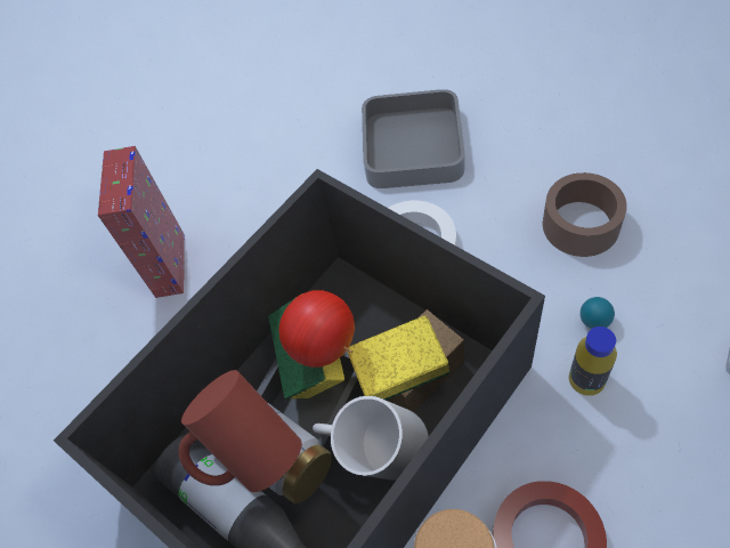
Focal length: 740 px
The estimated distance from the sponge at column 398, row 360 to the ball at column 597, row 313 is 10 inches.
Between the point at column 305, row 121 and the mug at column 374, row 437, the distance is 21 inches.
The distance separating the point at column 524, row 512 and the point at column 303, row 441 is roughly 10 inches.
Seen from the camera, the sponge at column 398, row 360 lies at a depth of 31 inches.
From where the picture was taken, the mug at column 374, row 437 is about 32 inches away.
